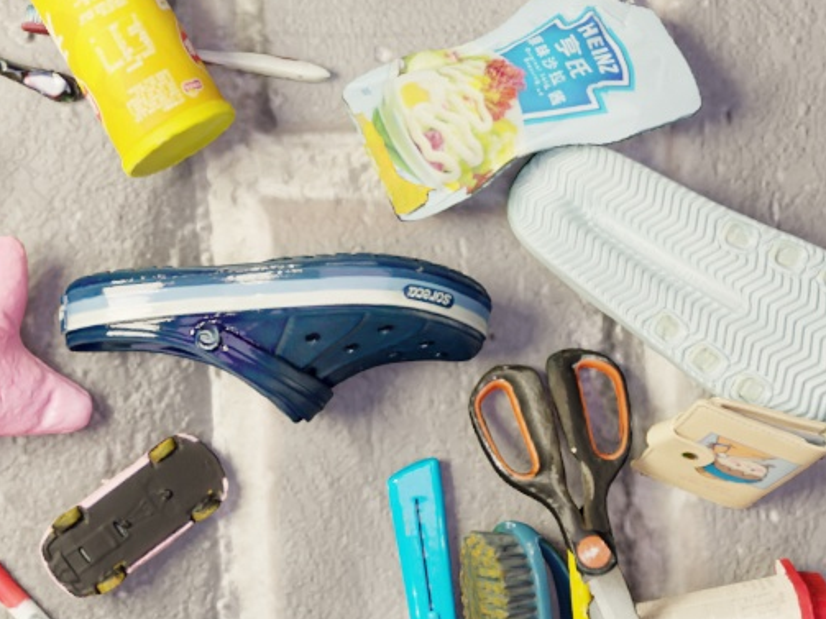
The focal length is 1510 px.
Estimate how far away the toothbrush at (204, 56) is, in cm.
90.5
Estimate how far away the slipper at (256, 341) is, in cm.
87.0
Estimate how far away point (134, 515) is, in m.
0.894
